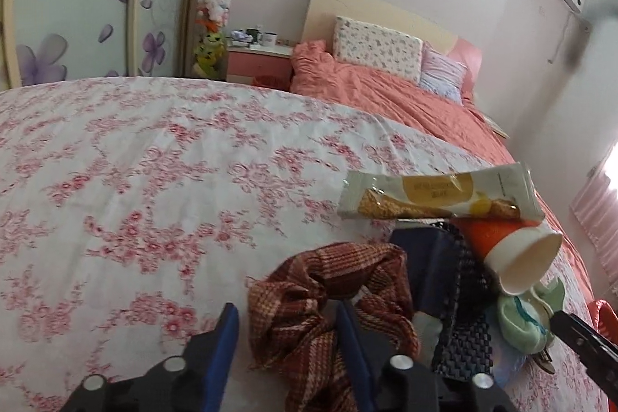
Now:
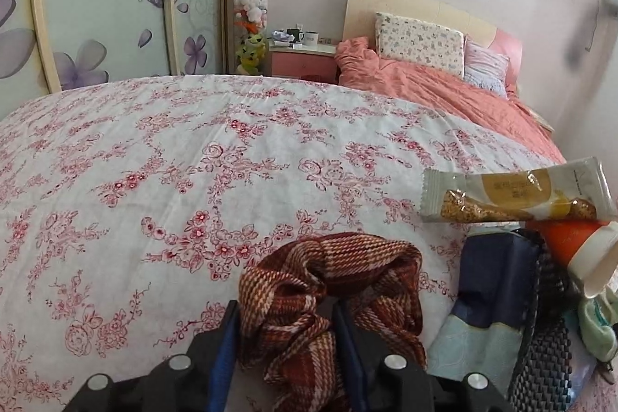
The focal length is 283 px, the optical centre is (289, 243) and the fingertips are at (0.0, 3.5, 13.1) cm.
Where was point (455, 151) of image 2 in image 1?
[387, 155]
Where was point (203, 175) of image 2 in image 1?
[140, 177]
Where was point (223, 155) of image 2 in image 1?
[160, 159]
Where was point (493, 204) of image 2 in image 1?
[411, 202]
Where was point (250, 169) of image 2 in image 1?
[183, 172]
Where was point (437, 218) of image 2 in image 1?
[354, 214]
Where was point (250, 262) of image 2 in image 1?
[175, 257]
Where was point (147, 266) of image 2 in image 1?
[87, 261]
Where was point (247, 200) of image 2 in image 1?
[177, 201]
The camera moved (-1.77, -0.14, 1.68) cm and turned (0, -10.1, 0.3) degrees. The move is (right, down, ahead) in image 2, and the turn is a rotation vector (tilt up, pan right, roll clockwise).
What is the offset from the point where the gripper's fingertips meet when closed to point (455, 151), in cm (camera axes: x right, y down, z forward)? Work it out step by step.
Match in image 1: (387, 155)
Lens distortion: too large to triangulate
Depth: about 24.5 cm
Right of the camera: about 17.3 cm
Down from the camera: about -9.6 cm
Offset = (right, down, depth) - fingertips = (17.3, -9.6, 24.5) - (0.0, 3.5, 13.1) = (17.3, -13.1, 11.4) cm
If I closed now, would that point be between the fingertips? no
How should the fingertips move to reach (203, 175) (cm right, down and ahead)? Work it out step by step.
Match in image 1: (140, 177)
Lens distortion: too large to triangulate
Depth: about 19.0 cm
Right of the camera: about -6.1 cm
Down from the camera: about -4.9 cm
Offset = (right, down, depth) - fingertips = (-6.1, -4.9, 19.0) - (0.0, 3.5, 13.1) = (-6.1, -8.4, 5.9) cm
If I closed now, would that point be between the fingertips? no
